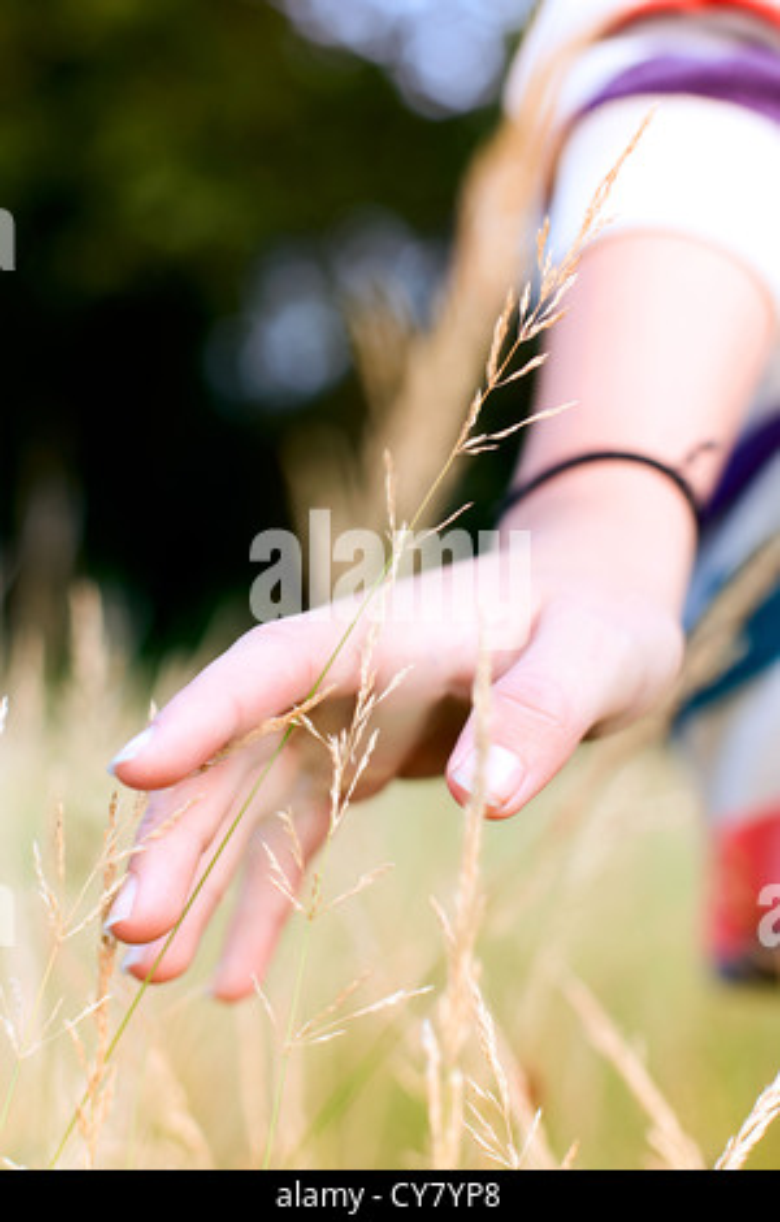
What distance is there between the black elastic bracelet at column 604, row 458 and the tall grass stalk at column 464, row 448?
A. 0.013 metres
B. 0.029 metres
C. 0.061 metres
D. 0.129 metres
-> D
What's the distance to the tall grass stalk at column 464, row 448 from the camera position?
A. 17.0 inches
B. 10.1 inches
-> A
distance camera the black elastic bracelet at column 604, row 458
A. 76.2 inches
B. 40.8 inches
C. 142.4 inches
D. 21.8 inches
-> D
